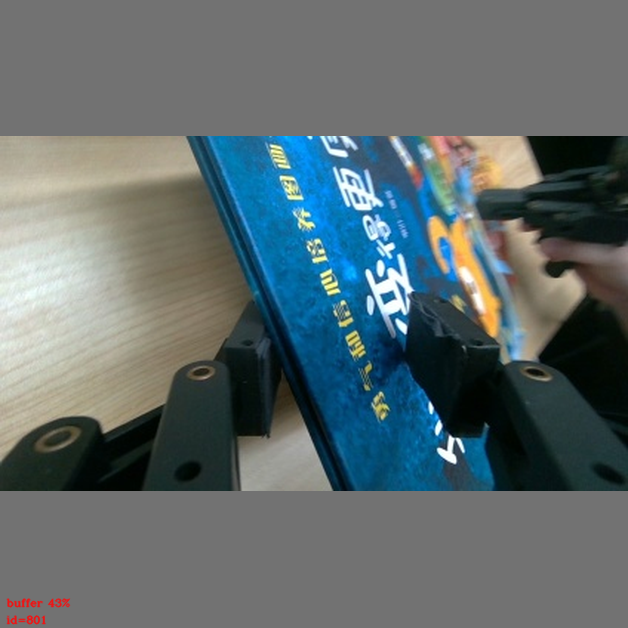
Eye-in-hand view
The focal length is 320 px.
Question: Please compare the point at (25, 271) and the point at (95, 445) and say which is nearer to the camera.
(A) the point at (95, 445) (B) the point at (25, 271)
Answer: A

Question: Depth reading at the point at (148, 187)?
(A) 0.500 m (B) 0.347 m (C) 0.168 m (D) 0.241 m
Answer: C

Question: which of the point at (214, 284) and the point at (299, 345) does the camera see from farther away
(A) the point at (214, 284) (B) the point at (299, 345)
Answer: A

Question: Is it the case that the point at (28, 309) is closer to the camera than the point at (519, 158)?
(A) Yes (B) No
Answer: A

